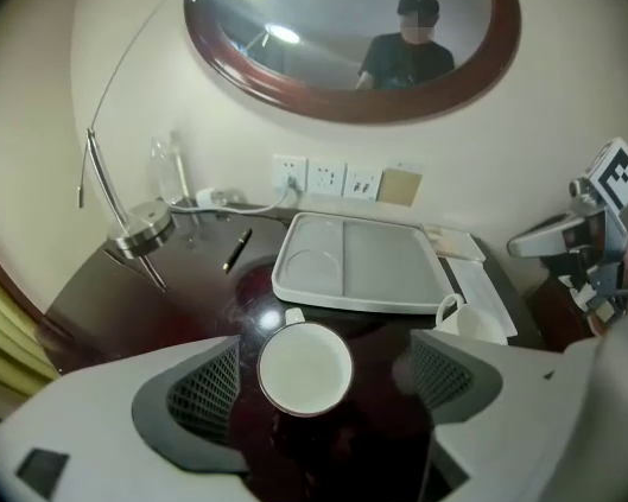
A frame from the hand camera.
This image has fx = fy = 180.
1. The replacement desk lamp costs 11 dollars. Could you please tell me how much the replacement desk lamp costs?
11 dollars
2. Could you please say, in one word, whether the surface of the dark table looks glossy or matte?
Glossy
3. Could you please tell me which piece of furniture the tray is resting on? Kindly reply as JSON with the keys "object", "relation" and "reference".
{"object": "tray", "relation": "on", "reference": "table"}
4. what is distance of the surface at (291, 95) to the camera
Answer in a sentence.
The surface at (291, 95) appears at a camera distance of 30.5 cm.
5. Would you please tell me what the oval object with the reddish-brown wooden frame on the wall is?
A mirror
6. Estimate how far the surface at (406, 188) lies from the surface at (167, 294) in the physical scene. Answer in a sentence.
The vector from the surface at (167, 294) to the surface at (406, 188) has a length of 57.7 cm.
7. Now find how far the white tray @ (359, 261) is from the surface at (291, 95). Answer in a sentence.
The actual distance between the surface at (291, 95) and the white tray @ (359, 261) is close to 37.5 cm.
